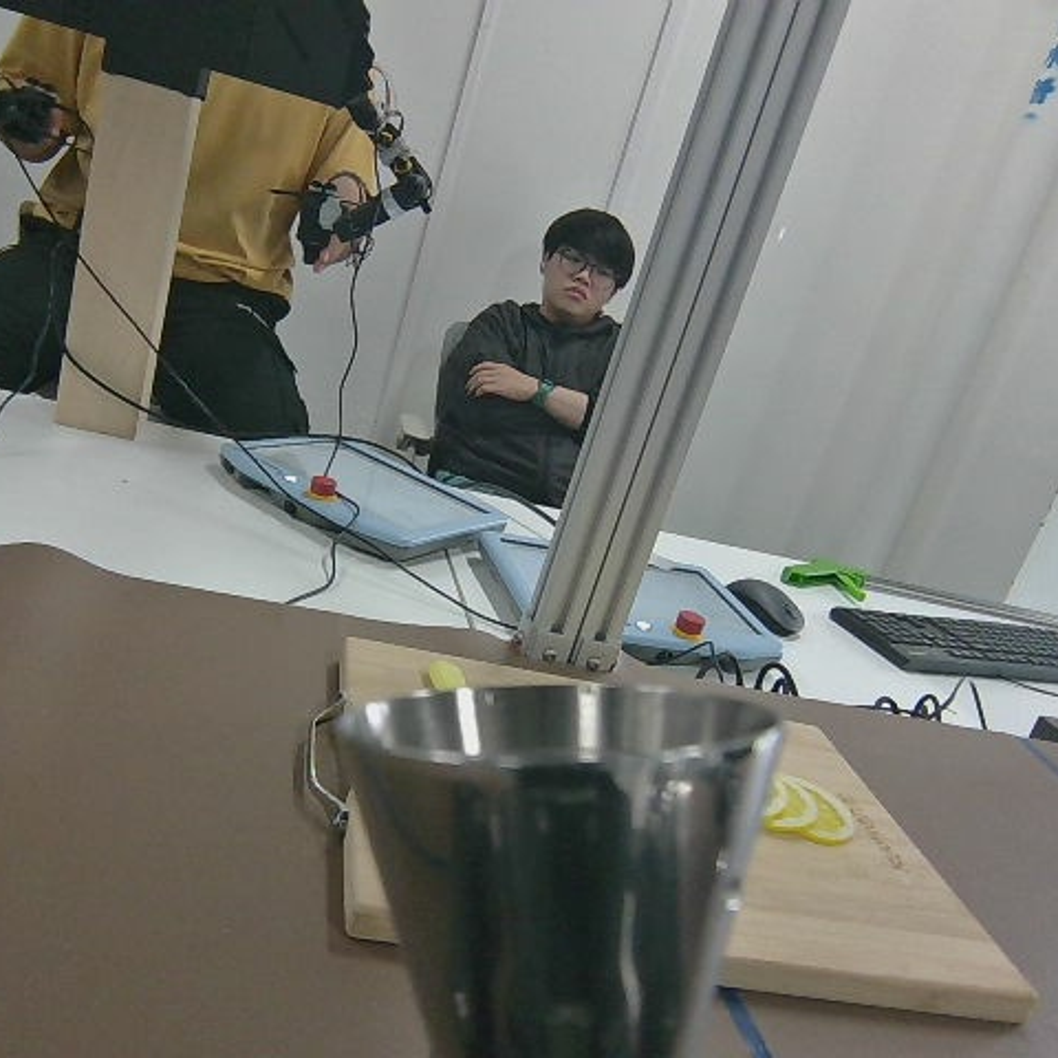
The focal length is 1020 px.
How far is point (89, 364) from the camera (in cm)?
118.9
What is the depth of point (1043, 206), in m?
2.46
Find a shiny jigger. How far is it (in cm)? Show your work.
Pixel: (541, 891)
Endpoints: (382, 871), (743, 871)
Size in pixels = 743 - 382 = 361 px
Actual size: about 7.2 cm
Distance from the camera = focal length * actual size / size in pixels = 1020 * 7.2 / 361 = 20.3 cm
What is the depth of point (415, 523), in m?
1.13
